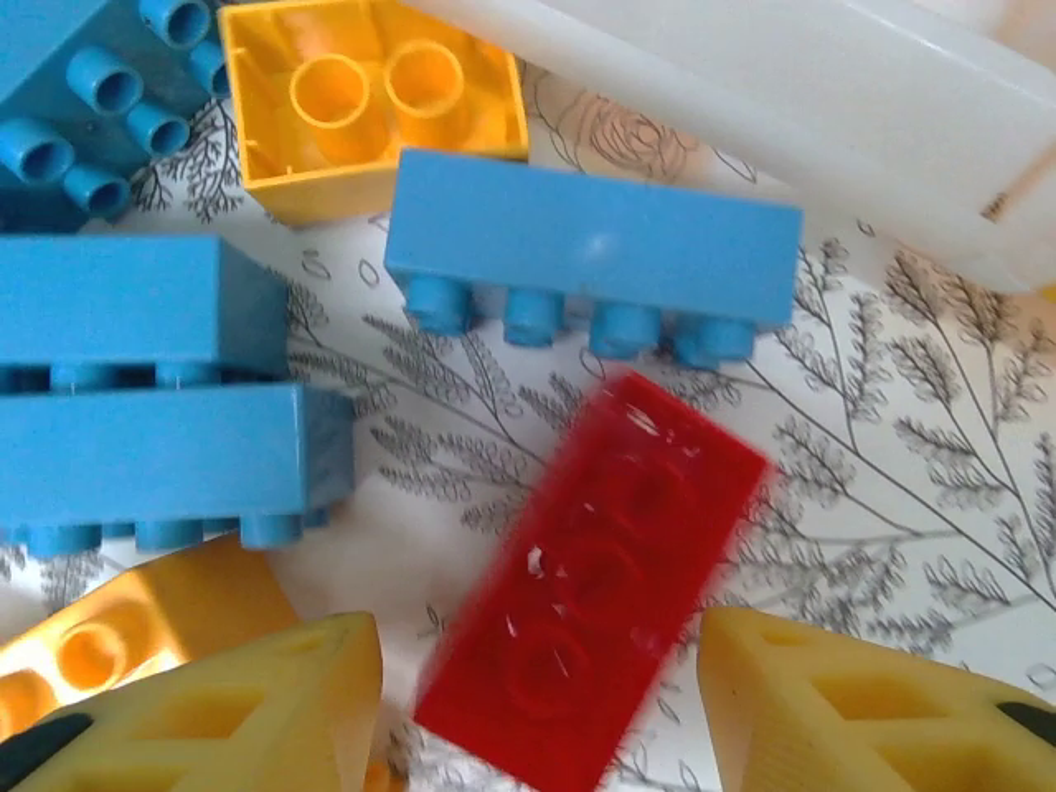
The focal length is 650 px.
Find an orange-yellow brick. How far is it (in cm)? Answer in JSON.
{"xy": [377, 104], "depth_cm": 11.0}
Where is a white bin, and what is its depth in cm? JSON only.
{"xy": [792, 83], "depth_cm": 9.7}
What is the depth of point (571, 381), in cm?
12.8
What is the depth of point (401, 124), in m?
0.110
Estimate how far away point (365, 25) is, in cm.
10.9
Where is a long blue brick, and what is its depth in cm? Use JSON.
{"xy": [593, 240], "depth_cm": 9.8}
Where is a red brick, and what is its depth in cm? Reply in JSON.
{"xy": [594, 578], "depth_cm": 9.6}
